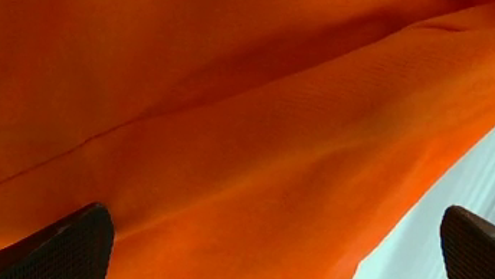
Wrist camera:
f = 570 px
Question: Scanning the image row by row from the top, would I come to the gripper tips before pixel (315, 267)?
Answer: yes

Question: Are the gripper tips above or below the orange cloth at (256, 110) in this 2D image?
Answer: below

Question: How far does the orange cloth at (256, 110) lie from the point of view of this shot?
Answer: 0.150 metres

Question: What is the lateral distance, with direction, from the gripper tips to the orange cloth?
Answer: left 0.004 metres

